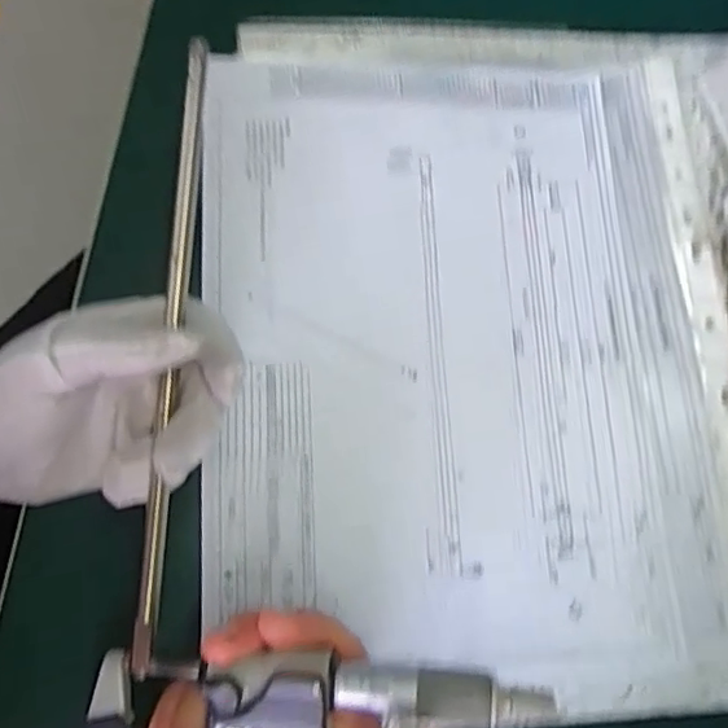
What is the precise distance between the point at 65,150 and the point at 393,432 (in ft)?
3.168

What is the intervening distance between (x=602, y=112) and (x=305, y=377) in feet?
0.715

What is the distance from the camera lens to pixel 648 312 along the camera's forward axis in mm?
371

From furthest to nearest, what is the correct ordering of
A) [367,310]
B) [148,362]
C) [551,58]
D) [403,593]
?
[551,58]
[367,310]
[403,593]
[148,362]

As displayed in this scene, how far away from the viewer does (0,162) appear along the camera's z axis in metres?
1.065

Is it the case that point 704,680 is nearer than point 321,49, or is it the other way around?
point 704,680

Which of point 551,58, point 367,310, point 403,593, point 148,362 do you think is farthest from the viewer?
point 551,58

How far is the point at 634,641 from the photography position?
331mm

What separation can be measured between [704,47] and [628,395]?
21.5 centimetres

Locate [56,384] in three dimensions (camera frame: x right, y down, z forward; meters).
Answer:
(-0.112, 0.007, 0.258)

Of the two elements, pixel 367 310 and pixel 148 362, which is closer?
pixel 148 362

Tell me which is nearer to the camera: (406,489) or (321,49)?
(406,489)

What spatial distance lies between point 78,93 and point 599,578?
43.45 inches

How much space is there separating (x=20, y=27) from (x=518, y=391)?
1.134m

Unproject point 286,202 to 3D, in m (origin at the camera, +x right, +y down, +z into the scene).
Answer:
(-0.038, -0.079, 0.355)

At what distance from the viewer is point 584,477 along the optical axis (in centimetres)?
34.6

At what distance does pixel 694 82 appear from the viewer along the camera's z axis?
0.419 metres

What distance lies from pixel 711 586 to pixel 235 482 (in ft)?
0.718

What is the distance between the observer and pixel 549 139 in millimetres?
387

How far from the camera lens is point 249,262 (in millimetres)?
341

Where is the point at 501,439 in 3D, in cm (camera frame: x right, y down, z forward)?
(6.4, 3.5, 34.6)

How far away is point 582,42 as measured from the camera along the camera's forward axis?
16.27 inches

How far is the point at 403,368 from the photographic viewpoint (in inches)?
13.68
